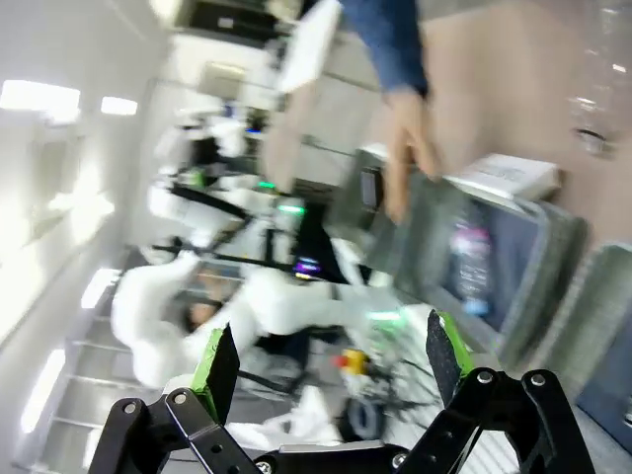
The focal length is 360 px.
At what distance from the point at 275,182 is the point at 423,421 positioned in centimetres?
151.6

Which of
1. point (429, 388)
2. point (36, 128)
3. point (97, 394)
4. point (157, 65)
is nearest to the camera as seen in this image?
point (429, 388)

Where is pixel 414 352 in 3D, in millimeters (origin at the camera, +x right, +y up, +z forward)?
(222, -258, 808)

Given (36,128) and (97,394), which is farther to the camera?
(97,394)

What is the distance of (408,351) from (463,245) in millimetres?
406

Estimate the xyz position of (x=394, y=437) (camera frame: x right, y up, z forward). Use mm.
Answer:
(193, -507, 830)

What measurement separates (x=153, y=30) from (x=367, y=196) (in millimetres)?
4422

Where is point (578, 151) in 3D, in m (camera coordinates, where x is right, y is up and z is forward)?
(0.333, 0.119, 0.370)

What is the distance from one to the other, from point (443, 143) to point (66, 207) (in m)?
3.130

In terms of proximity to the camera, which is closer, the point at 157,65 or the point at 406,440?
the point at 406,440

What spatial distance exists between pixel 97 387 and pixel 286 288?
306.8 centimetres

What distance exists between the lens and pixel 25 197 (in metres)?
1.844

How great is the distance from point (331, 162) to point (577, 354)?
193.8cm

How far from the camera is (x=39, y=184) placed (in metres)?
2.020

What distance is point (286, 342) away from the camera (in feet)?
7.961

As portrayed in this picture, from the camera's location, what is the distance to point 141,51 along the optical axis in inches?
138.14

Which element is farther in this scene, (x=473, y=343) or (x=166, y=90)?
(x=166, y=90)

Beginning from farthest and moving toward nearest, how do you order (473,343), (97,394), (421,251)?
(97,394) > (421,251) > (473,343)

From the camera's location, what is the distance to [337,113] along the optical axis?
204.1 centimetres

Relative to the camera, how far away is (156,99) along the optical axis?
15.033ft

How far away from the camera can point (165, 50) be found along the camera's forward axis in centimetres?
437.3

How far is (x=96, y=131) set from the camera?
2.917m

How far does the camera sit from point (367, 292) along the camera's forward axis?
91.6 centimetres
